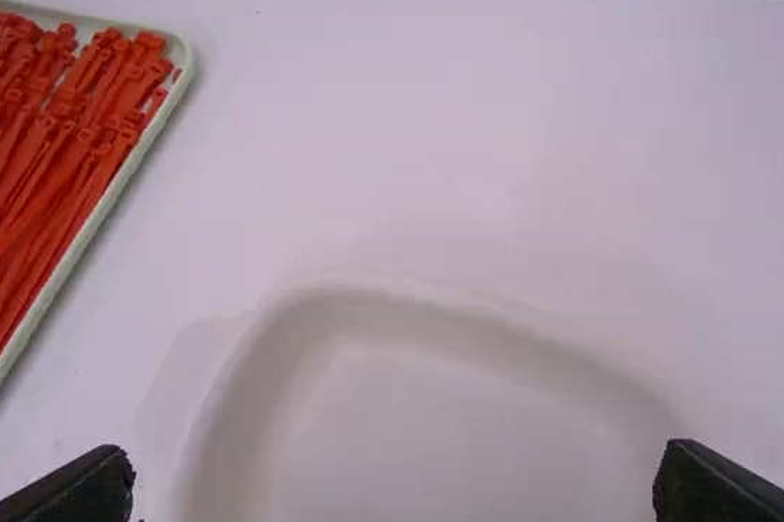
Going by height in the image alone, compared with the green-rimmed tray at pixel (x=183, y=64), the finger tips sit lower.
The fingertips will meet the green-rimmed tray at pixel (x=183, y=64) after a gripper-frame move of 13.5 centimeters to the left, 3.8 centimeters up and 30.1 centimeters forward.
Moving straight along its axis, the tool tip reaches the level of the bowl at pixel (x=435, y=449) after 11.1 centimeters.
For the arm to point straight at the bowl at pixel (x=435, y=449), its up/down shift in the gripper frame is 10.0 centimeters down.
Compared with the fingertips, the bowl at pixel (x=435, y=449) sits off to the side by 1.7 centimeters to the right.
